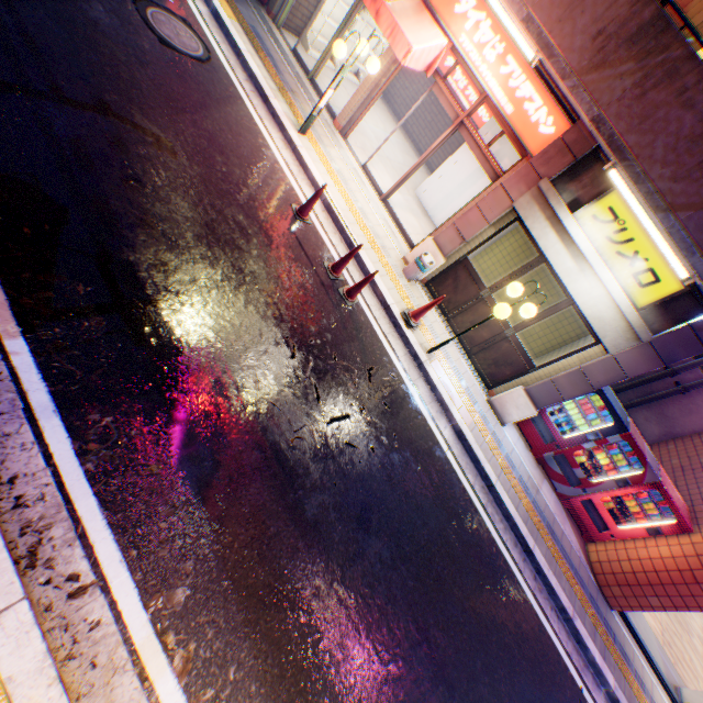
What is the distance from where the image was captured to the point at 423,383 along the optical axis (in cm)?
720

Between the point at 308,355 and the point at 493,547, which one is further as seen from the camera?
the point at 493,547

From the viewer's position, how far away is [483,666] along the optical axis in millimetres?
4965

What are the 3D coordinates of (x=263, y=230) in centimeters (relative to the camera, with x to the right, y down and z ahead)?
(-152, -209, 605)

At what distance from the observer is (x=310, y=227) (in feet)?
23.1

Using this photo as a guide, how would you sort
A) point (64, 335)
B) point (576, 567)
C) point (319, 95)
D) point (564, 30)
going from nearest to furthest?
point (64, 335)
point (564, 30)
point (576, 567)
point (319, 95)

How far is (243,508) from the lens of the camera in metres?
3.77

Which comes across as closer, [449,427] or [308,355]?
[308,355]

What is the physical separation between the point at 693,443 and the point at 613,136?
357 inches

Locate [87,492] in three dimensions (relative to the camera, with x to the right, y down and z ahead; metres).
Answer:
(-2.24, 1.20, 2.98)

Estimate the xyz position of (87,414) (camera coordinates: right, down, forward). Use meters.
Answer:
(-2.42, 0.58, 3.22)

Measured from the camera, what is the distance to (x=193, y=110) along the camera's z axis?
627 cm

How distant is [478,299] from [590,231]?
7.96 ft

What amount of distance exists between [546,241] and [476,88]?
378cm

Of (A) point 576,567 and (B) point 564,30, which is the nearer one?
(B) point 564,30

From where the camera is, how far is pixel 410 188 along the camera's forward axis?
1172cm

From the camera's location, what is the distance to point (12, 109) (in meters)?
4.06

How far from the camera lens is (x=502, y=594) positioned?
591 centimetres

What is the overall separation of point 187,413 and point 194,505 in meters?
0.95

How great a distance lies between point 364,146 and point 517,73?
4.92 metres

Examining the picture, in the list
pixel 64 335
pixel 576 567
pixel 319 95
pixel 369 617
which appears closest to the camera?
pixel 64 335

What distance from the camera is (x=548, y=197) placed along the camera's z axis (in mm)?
6633

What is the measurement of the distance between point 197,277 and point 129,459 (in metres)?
2.46
